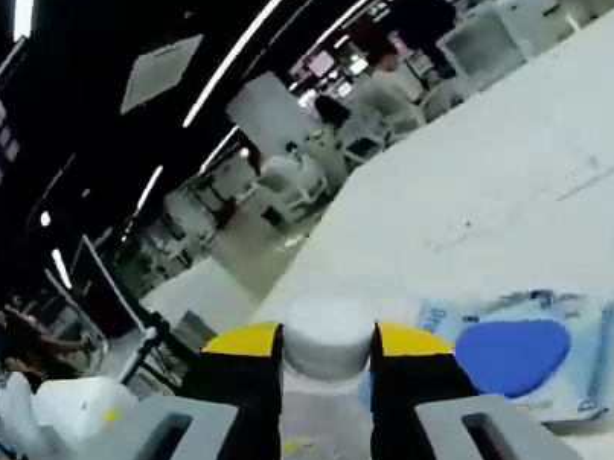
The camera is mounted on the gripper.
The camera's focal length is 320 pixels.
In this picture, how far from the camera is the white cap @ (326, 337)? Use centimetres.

10.8

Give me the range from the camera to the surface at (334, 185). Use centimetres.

358.0

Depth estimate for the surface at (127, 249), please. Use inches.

190.1

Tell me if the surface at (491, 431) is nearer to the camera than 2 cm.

nope

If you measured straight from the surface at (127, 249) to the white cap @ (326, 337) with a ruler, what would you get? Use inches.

221.2

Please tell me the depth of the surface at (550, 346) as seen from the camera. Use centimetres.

19.1

